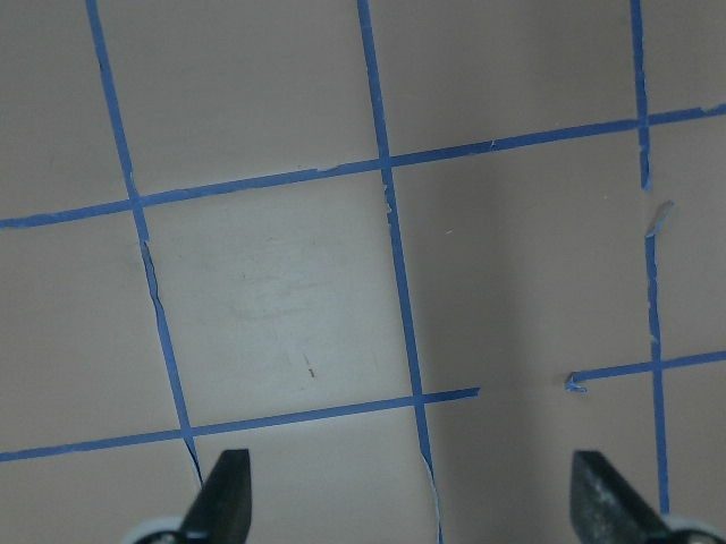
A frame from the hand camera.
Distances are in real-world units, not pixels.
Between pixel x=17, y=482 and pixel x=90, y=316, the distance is 0.203 metres.
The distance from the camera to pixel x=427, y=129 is 0.487 metres.
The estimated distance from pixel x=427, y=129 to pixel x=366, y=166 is 0.065 metres.
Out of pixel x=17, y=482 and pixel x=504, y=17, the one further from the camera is pixel x=17, y=482.
